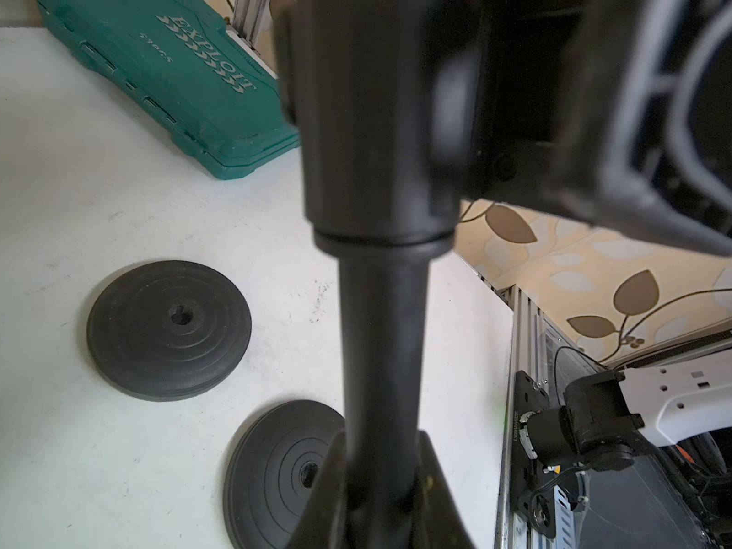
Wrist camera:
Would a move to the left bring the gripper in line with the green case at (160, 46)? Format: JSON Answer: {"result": true}
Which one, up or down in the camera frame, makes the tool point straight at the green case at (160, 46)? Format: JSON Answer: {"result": "up"}
